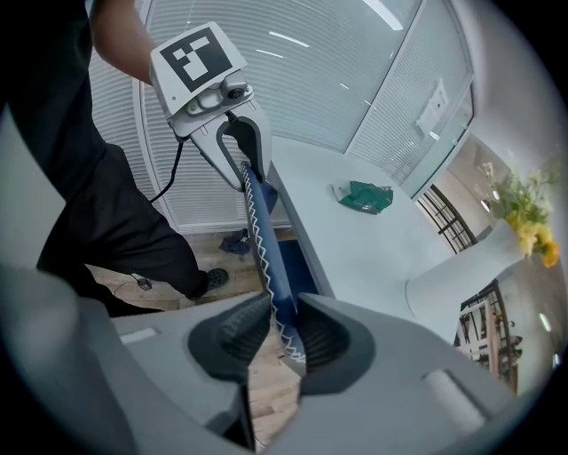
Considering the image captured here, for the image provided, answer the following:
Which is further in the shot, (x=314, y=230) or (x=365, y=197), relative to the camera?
(x=365, y=197)

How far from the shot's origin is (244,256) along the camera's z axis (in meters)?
1.00

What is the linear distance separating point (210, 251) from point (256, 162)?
970 millimetres

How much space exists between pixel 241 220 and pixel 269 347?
0.93 metres

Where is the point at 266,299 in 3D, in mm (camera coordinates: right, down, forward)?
(-15, 58, 99)

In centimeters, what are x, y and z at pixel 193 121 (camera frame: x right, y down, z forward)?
(-10.1, -11.6, 10.7)

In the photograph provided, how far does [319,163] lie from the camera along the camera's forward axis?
0.49 metres

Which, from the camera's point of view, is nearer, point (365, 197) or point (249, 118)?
point (249, 118)

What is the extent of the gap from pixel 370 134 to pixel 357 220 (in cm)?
79.8

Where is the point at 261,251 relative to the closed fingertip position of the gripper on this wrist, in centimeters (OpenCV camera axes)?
(-1.3, -3.2, 0.5)

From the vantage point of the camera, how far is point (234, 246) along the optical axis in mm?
1008

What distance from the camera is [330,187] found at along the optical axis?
0.38 meters

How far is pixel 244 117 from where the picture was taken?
0.14 m

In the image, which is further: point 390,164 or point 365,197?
point 390,164

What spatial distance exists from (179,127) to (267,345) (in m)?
1.00

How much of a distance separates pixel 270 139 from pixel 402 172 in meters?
1.68

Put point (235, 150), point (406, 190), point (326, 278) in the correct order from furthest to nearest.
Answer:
1. point (406, 190)
2. point (235, 150)
3. point (326, 278)

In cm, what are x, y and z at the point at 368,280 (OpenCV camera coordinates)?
(15.1, 9.7, 21.1)

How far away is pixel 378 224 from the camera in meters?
0.34

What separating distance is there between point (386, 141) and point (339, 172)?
739 millimetres

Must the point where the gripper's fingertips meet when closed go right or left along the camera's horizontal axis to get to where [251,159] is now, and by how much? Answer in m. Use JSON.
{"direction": "left", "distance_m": 0.043}

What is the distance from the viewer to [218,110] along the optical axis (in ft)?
0.38

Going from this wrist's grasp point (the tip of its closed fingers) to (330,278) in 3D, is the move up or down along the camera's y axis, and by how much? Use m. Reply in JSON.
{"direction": "down", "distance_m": 0.027}

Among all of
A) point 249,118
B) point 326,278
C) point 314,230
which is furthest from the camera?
point 314,230

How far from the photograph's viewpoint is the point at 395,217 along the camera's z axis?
16.41 inches

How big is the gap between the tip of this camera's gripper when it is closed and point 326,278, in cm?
11.7

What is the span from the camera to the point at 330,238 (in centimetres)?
24.7
